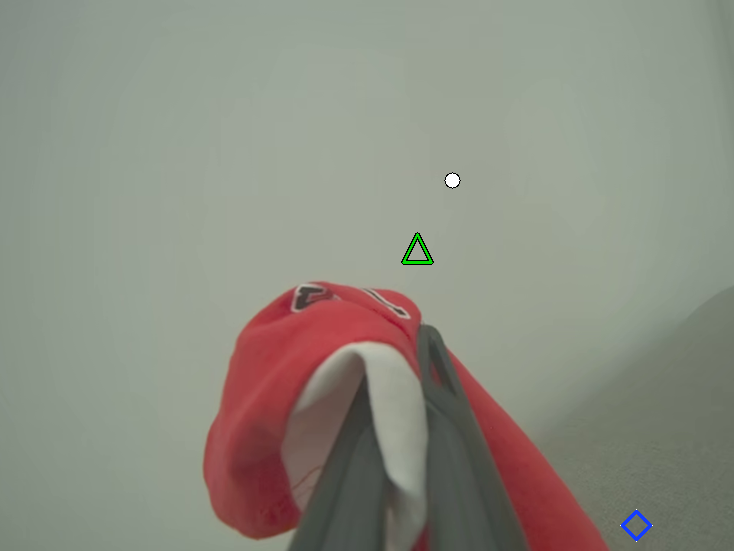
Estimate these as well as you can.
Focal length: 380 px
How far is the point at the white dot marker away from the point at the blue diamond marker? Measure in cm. 41.9
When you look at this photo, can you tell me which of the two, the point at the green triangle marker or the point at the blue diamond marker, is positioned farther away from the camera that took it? point at the green triangle marker
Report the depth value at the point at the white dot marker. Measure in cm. 51.2
